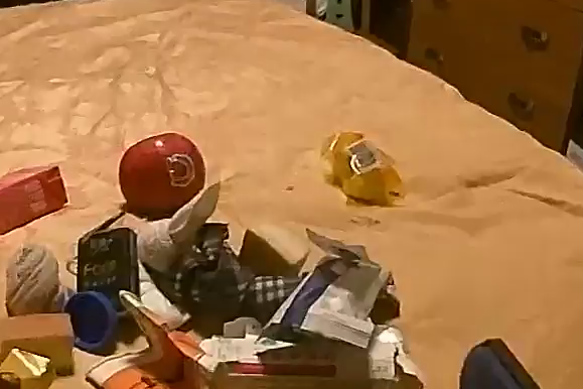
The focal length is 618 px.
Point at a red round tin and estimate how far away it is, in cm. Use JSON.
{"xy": [160, 171], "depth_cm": 50.4}
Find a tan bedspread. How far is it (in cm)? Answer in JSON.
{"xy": [99, 82], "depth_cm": 86.4}
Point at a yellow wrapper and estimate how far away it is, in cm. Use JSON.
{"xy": [361, 168], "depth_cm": 53.3}
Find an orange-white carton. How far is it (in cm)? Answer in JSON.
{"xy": [158, 384], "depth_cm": 30.9}
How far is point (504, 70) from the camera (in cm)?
150.0
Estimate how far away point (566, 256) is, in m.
0.456
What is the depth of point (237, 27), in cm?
116.1
